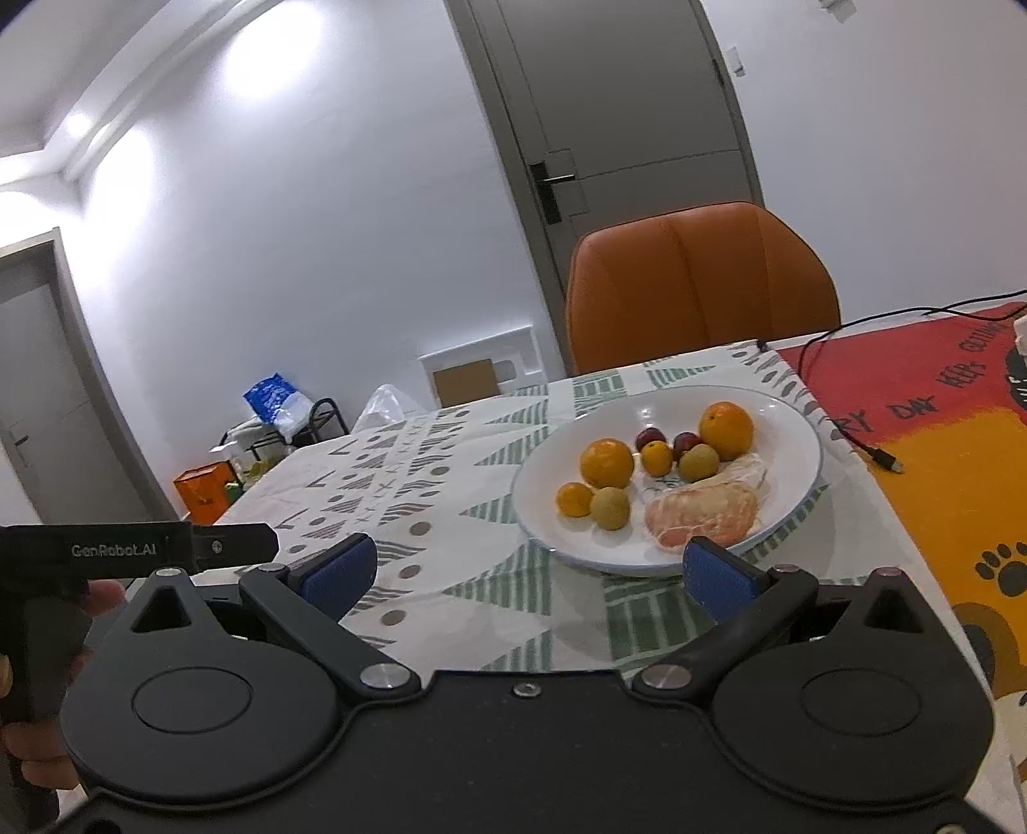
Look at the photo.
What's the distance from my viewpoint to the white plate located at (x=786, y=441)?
28.8 centimeters
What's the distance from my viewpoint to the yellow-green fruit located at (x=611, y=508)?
29.8 centimeters
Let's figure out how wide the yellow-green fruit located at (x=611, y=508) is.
2.5 centimeters
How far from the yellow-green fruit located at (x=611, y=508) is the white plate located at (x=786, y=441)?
12.8 centimeters
